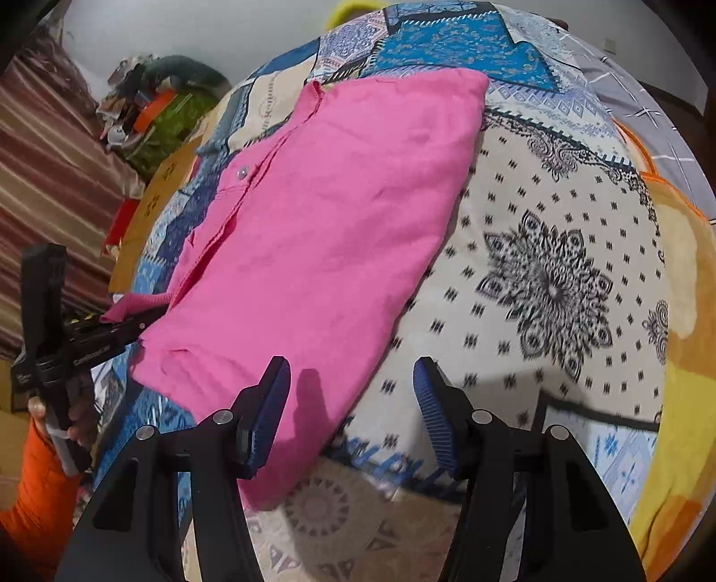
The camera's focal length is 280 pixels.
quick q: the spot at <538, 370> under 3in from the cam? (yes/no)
no
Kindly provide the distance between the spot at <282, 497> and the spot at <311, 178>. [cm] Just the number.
19.3
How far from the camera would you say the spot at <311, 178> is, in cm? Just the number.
17.7
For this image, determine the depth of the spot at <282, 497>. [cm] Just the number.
10.7
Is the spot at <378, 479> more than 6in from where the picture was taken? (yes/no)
no
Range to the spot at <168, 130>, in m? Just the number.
1.032
